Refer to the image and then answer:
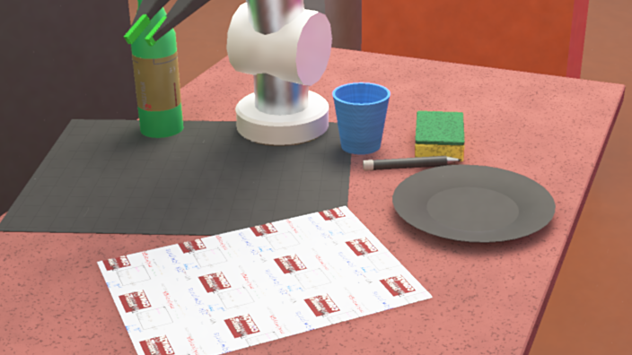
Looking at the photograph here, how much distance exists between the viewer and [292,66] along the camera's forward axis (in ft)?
4.168

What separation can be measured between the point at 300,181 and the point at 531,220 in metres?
0.290

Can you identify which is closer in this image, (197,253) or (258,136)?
(197,253)

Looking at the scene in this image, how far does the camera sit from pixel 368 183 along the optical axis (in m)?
1.229

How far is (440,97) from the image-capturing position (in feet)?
4.825

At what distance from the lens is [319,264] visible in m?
1.061

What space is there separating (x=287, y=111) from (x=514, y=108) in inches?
13.36

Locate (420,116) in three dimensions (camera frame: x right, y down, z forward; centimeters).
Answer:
(14.1, -8.2, 133.4)

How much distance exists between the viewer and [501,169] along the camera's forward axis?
122.4cm

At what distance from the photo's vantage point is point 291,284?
102.6 cm

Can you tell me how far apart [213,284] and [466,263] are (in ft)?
0.890

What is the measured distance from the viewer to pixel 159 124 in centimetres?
134.6

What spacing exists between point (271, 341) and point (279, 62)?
0.452 metres

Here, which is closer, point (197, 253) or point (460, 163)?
point (197, 253)

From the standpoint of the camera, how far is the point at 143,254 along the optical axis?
108.5cm

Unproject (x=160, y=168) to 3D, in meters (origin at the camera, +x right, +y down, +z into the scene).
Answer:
(-0.201, -0.011, 1.271)
